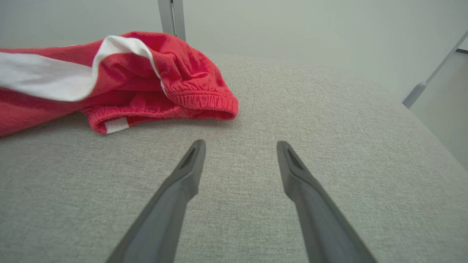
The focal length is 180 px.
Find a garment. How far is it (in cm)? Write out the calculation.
Pixel: (146, 73)
Edges: (109, 35), (120, 130)
Apparent size = √((120 - 109)² + (130 - 35)²) = 96 px
True size ≈ 8.6 cm
Distance from the camera = focal length · true size / apparent size = 180 · 8.6 / 96 = 16.1 cm
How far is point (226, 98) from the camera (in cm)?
17.9
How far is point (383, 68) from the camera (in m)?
0.66
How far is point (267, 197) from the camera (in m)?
0.15
